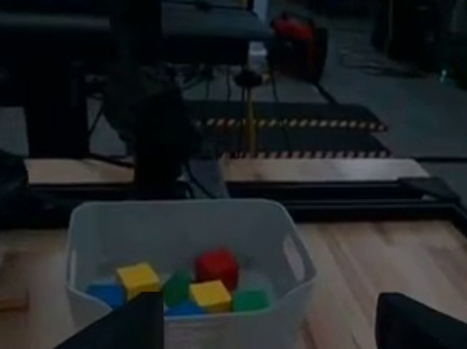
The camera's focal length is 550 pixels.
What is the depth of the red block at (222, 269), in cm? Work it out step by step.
Real size ≈ 3.9 cm
Opposite edges: (196, 269), (238, 269)
Size in the image = 238 - 196 = 42 px
Distance = focal length · real size / size in the image = 550 · 3.9 / 42 = 51.1 cm
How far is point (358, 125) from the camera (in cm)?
328.8
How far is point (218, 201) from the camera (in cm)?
51.7
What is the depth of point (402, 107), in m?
3.777
